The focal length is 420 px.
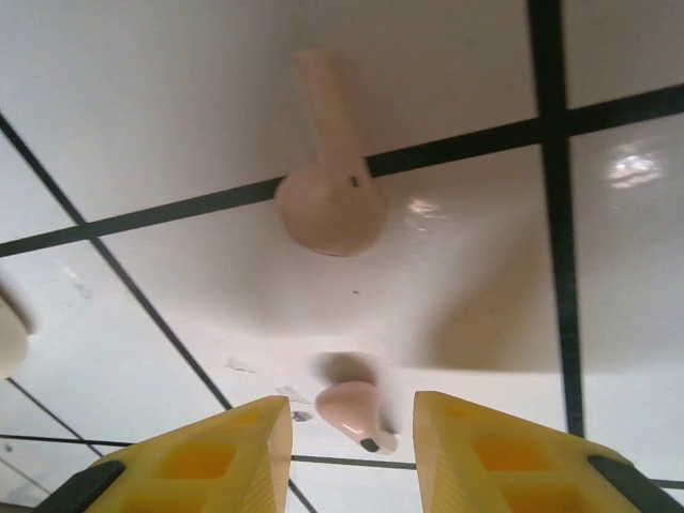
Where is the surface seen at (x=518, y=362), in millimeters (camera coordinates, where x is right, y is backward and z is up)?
(38, -92, -23)

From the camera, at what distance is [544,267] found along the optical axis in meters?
0.075

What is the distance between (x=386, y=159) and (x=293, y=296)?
0.133 feet

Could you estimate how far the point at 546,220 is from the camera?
7.0 cm

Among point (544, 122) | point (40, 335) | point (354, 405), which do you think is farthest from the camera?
point (40, 335)

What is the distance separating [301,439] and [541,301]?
0.305ft

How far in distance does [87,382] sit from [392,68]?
153 millimetres

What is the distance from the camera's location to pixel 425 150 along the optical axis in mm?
67

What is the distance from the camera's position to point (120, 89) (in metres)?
0.074

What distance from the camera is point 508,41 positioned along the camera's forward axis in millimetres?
55

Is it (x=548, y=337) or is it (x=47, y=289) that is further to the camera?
(x=47, y=289)

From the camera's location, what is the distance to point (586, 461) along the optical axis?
61 mm

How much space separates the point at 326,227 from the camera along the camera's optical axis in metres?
0.067

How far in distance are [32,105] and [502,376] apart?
112 mm

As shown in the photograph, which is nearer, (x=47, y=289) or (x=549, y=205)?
(x=549, y=205)

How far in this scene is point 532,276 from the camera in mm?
77

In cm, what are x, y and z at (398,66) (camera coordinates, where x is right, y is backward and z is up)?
(0.8, -6.1, 2.7)

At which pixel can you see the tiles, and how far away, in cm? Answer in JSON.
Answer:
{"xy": [160, 106], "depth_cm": 7.4}
